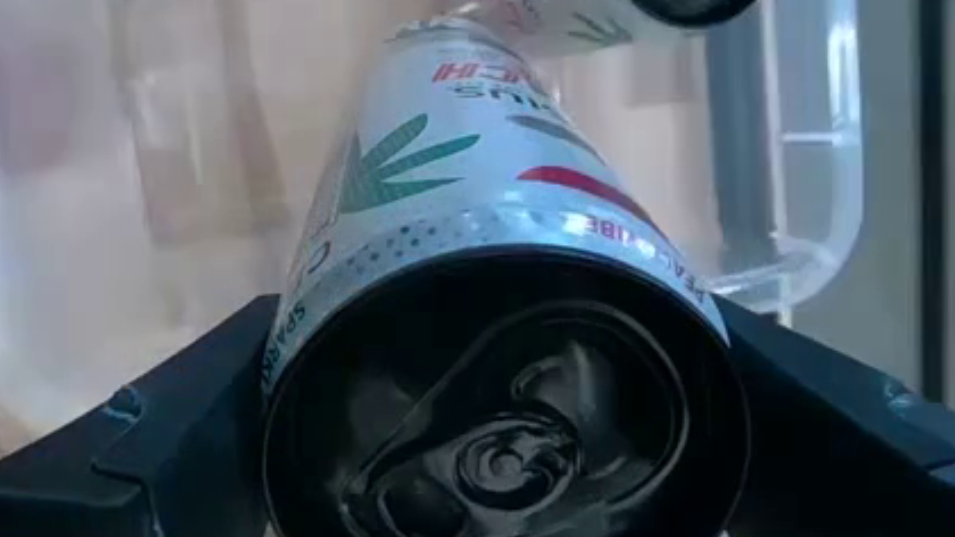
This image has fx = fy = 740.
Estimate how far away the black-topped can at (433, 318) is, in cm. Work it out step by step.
True size ≈ 4.8 cm
Endpoints: (278, 318), (719, 318)
Apparent size = 719 − 278 = 441 px
Distance = focal length × true size ÷ apparent size = 740 × 4.8 ÷ 441 = 8.1 cm
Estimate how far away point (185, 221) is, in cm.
32.4
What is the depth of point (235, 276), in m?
0.332
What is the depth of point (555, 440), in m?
0.081
